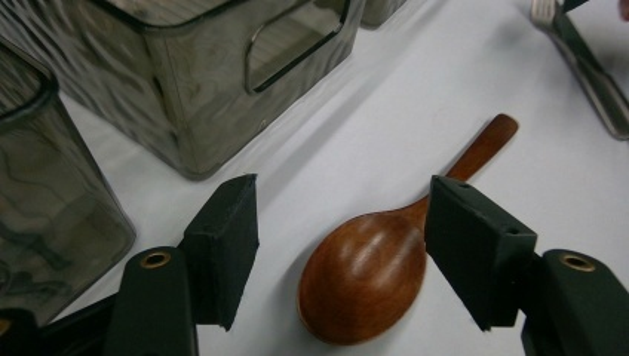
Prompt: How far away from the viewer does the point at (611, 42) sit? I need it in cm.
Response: Its depth is about 29.9 cm.

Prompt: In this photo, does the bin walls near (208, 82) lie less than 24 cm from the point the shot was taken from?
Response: Yes

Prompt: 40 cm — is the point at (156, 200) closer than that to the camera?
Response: Yes

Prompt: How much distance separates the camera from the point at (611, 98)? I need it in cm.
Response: Approximately 23.6 cm.

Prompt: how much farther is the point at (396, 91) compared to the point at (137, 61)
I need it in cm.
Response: Around 10.9 cm deeper.

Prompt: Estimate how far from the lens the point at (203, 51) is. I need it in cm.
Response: The depth is 10.5 cm.

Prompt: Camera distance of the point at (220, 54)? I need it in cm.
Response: Depth: 11.2 cm.

